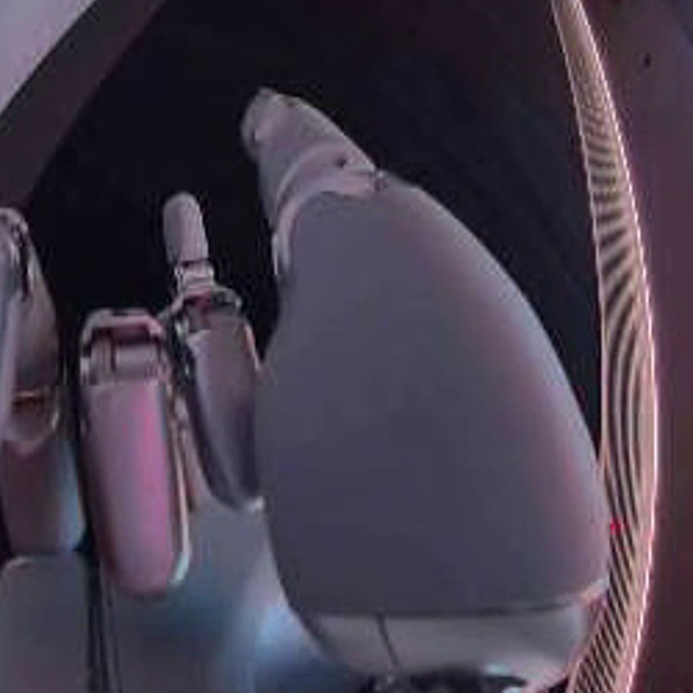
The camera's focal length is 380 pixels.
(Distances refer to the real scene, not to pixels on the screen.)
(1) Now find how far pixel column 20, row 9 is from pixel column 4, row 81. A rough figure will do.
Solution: Around 4 centimeters.
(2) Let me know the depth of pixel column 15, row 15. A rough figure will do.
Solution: Roughly 11 centimeters.
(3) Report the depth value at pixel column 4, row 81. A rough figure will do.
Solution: Somewhere near 13 centimeters.
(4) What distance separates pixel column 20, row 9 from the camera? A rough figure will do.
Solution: I'd say 11 centimeters.
